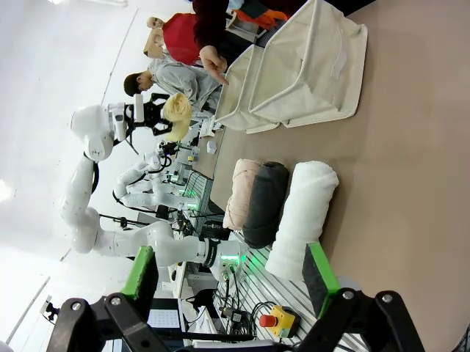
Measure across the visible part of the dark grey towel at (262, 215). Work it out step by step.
True size ≈ 20.8 cm
Edges: (255, 247), (275, 162)
Size in pixels = √((275 - 255)² + (247 - 162)²) = 87 px
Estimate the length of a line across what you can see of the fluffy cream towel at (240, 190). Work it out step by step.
True size ≈ 20.5 cm
Edges: (231, 228), (249, 160)
Size in pixels = √((249 - 231)² + (228 - 160)²) = 70 px
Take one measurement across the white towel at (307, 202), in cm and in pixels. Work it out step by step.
True size ≈ 20.9 cm
Edges: (282, 277), (321, 162)
Size in pixels = √((321 - 282)² + (277 - 162)²) = 121 px
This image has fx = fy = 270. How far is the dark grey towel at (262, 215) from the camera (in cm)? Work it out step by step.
Distance from the camera = focal length · true size / size in pixels = 270 · 20.8 / 87 = 64.6 cm
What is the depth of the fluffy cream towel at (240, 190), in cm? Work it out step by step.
Distance from the camera = focal length · true size / size in pixels = 270 · 20.5 / 70 = 79.1 cm
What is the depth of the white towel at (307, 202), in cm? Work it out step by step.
Distance from the camera = focal length · true size / size in pixels = 270 · 20.9 / 121 = 46.6 cm
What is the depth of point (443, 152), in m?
0.269
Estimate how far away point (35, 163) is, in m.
4.104
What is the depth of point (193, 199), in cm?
231.0
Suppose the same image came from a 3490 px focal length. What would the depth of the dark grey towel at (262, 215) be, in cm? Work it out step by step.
Distance from the camera = focal length · true size / size in pixels = 3490 · 20.8 / 87 = 834.4 cm
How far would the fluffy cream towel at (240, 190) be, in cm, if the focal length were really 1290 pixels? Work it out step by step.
Distance from the camera = focal length · true size / size in pixels = 1290 · 20.5 / 70 = 377.8 cm
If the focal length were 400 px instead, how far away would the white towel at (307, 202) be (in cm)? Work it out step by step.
Distance from the camera = focal length · true size / size in pixels = 400 · 20.9 / 121 = 69.1 cm
